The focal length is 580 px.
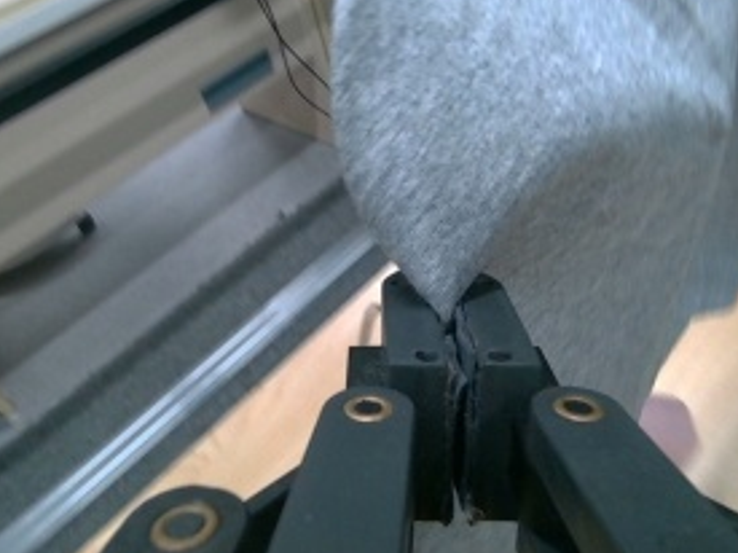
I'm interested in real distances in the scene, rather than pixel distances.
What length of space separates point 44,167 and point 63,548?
0.76 metres

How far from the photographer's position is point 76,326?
1506mm

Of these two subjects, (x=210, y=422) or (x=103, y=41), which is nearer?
(x=103, y=41)

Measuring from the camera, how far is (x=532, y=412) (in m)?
0.07

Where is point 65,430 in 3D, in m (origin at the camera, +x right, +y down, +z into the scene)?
(-0.669, 0.341, 1.285)

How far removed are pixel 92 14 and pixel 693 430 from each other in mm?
1229

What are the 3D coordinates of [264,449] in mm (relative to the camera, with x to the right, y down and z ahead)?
(-85, 140, 471)

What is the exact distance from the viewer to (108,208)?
72.58 inches

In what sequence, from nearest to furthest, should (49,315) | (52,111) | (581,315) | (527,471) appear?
1. (527,471)
2. (581,315)
3. (52,111)
4. (49,315)

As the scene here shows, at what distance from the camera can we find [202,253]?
5.229 feet

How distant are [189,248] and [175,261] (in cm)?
5.4

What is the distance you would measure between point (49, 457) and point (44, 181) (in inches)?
23.16

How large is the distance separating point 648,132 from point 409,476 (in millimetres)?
79

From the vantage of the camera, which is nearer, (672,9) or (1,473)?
(672,9)

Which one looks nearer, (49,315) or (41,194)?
(41,194)

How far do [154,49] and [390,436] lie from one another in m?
1.39

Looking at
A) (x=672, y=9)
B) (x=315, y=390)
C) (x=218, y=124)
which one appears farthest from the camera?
(x=218, y=124)

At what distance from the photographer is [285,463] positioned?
458mm

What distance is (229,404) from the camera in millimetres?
1249

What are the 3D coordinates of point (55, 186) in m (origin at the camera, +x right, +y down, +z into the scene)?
(-0.665, -0.190, 1.238)

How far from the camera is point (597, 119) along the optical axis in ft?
0.32

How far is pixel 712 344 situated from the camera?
44.4 cm

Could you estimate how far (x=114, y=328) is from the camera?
1.47 meters
